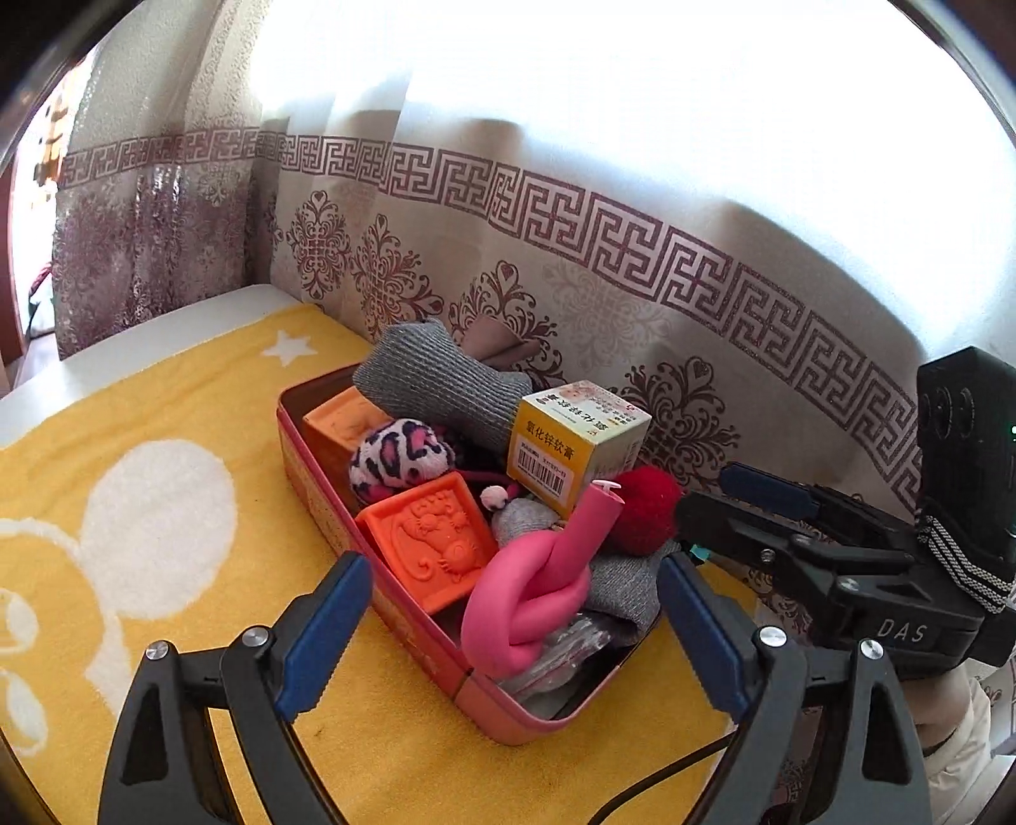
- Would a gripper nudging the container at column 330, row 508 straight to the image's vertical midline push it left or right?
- Right.
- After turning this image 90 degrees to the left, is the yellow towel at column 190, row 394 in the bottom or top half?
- Bottom.
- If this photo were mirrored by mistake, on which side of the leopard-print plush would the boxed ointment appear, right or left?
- Left.
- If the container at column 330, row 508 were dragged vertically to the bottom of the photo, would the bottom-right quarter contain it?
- No.
